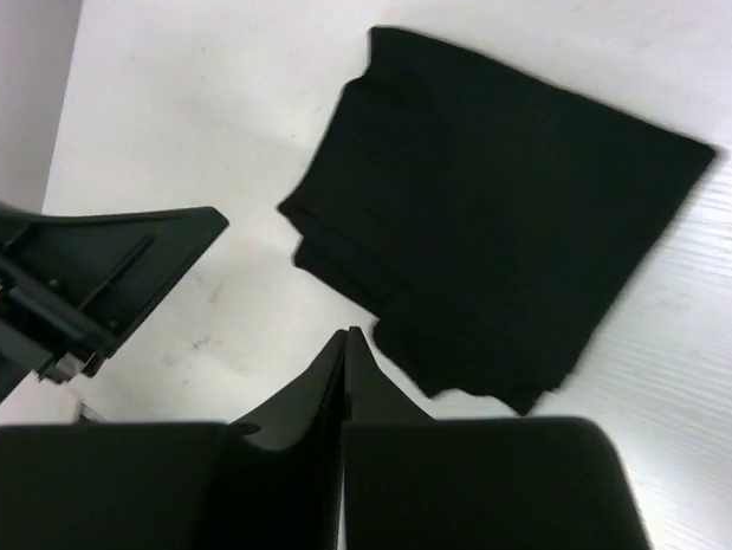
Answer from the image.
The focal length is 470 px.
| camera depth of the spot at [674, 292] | 23 cm. |
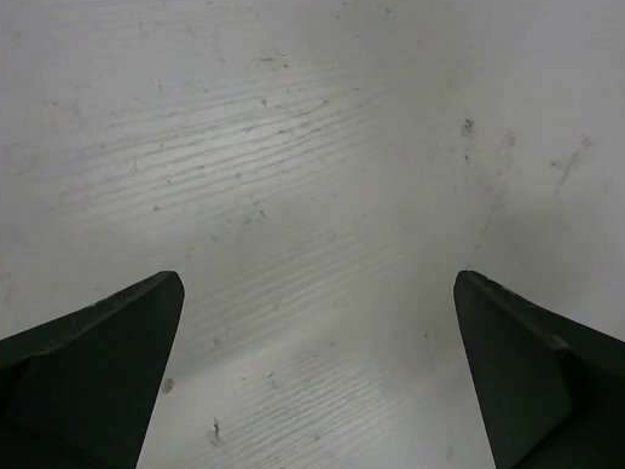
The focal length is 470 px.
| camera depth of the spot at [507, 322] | 11 cm. |
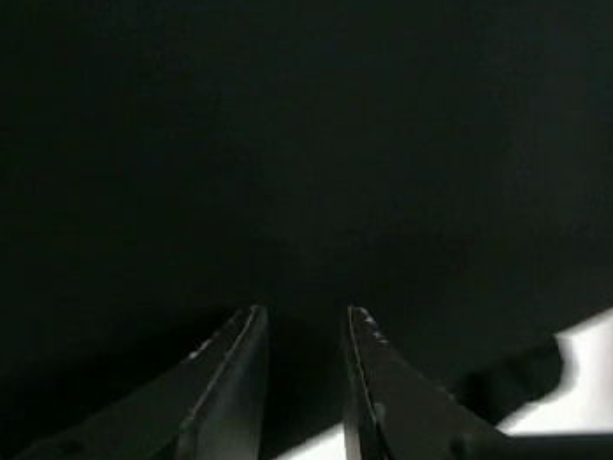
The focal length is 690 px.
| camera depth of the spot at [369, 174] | 19 cm. |
